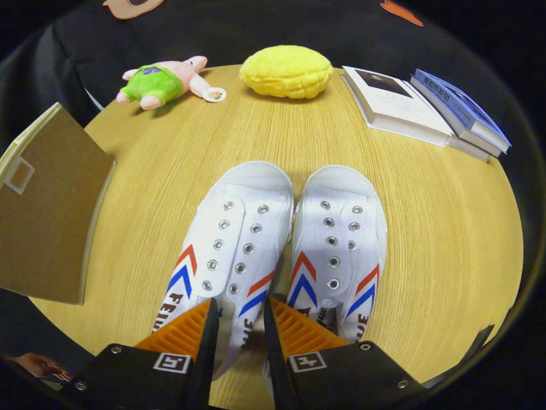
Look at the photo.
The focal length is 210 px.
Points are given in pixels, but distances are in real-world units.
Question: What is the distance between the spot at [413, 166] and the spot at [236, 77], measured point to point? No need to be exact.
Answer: 396 mm

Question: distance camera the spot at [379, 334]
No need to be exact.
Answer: 155 mm

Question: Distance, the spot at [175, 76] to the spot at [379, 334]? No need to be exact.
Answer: 498 mm

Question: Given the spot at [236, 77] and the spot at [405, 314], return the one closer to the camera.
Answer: the spot at [405, 314]

